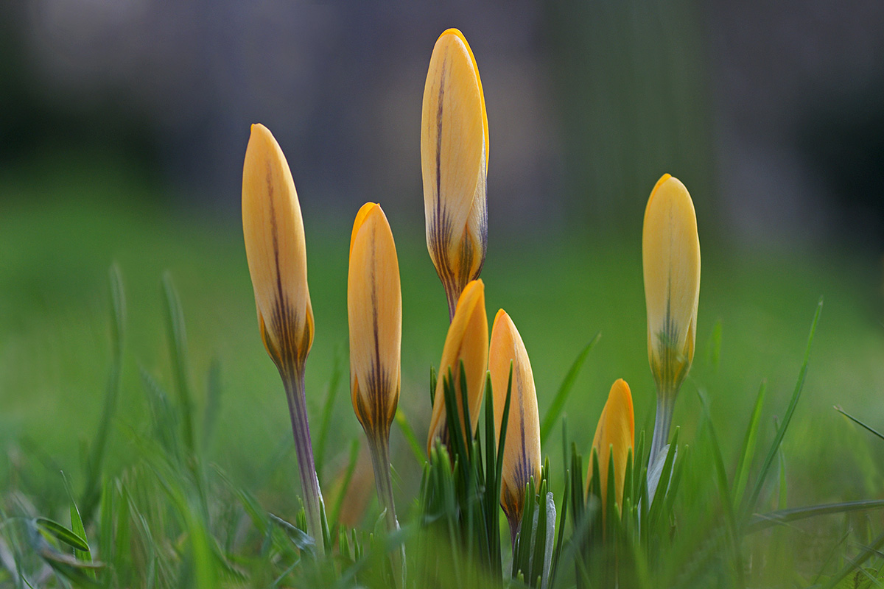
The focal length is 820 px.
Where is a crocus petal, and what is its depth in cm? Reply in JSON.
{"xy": [455, 163], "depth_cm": 10.9}
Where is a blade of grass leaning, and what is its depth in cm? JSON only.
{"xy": [110, 394], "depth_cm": 12.9}
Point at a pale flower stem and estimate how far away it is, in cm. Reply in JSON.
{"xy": [306, 456], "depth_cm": 10.5}
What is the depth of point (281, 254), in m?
0.10
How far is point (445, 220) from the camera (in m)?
0.11
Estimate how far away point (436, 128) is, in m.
0.11
